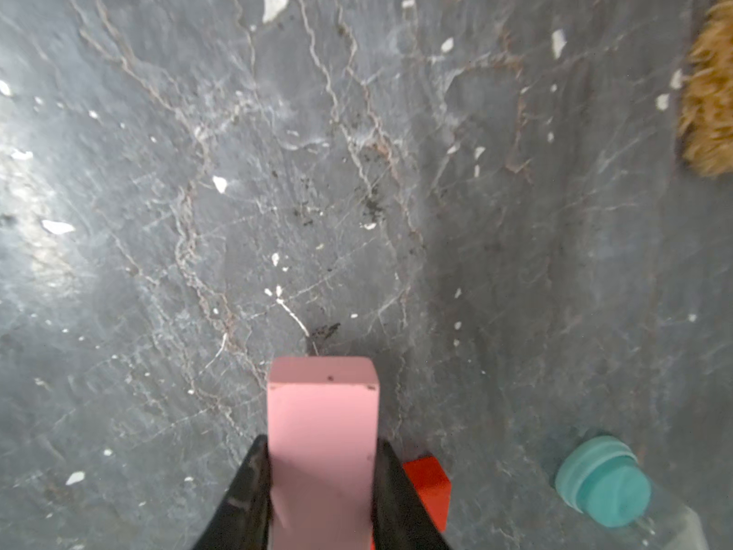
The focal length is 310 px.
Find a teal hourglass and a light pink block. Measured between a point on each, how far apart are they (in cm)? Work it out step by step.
Teal hourglass: at (605, 486), depth ≈ 15.3 cm
Light pink block: at (322, 453), depth ≈ 7.9 cm
Difference across the image ≈ 15.1 cm
Depth difference = 15.3 - 7.9 = 7.4 cm
Distance = √(difference across the image² + depth difference²) = √(15.1² + 7.4²) = 16.8 cm
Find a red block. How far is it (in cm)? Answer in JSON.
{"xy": [426, 486], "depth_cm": 13.3}
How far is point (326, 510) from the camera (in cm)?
8.4
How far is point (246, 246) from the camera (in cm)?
10.0
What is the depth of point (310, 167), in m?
0.097
